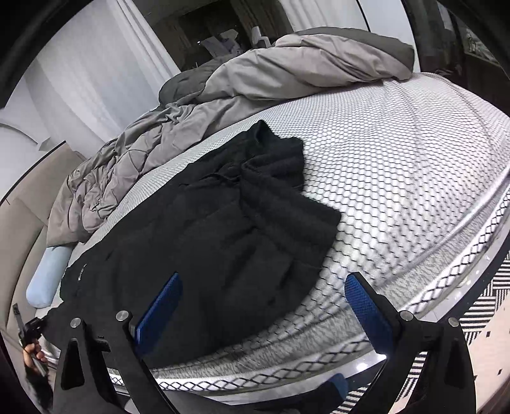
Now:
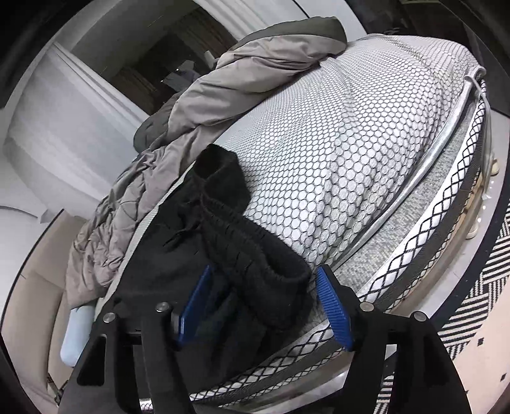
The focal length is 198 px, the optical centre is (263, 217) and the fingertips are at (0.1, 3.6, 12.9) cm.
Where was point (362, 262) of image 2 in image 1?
[403, 287]
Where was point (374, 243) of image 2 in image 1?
[414, 273]
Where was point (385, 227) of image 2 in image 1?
[425, 262]
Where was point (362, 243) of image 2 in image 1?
[406, 270]
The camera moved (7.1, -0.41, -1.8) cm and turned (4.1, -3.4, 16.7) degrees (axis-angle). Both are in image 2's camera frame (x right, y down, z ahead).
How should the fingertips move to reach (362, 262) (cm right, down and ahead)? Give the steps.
Match in image 1: (403, 287)
Lens distortion: too large to triangulate
Depth: about 13.6 cm
Right of the camera: about 7.6 cm
Down from the camera: about 3.5 cm
Offset = (right, down, depth) - fingertips = (7.6, 3.5, 13.6) - (0.1, 3.6, 12.9) = (7.5, -0.1, 0.7) cm
Between the fingers? no
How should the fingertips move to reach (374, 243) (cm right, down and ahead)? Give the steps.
Match in image 1: (414, 273)
Lens distortion: too large to triangulate
Depth: about 13.7 cm
Right of the camera: about 8.7 cm
Down from the camera: about 2.1 cm
Offset = (right, down, depth) - fingertips = (8.7, 2.1, 13.7) - (0.1, 3.6, 12.9) = (8.6, -1.5, 0.8) cm
Between the fingers? no
